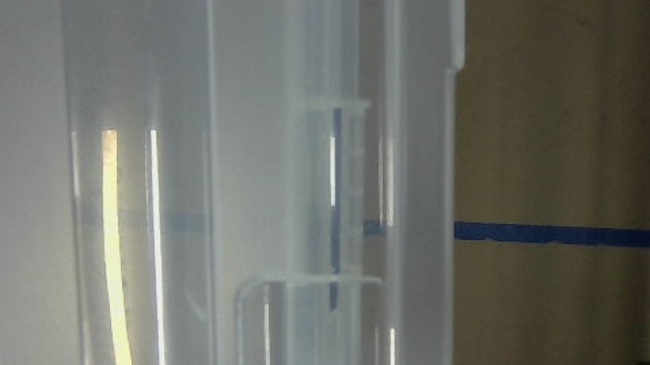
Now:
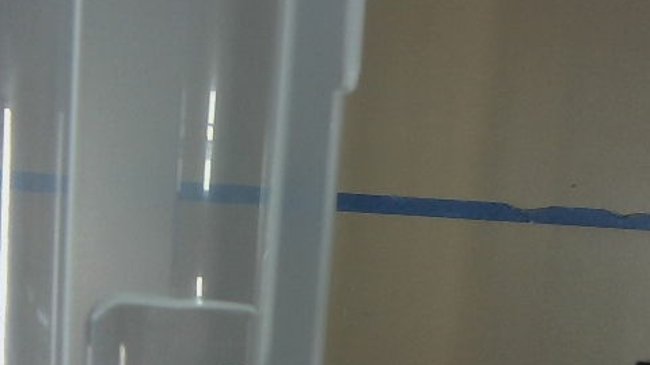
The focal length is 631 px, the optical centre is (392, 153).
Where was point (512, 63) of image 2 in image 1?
out of view
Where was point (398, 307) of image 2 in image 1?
out of view
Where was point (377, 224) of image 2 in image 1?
out of view
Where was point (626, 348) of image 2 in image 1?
out of view
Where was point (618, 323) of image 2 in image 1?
out of view
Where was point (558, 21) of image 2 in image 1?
out of view
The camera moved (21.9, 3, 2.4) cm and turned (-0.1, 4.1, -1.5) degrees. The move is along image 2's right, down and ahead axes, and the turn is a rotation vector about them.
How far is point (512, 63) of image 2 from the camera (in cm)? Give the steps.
Match in image 1: out of view, so can't triangulate
Depth by eye ≈ 32.8 cm
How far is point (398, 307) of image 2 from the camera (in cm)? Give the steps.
Match in image 1: out of view, so can't triangulate
Depth by eye ≈ 34.0 cm
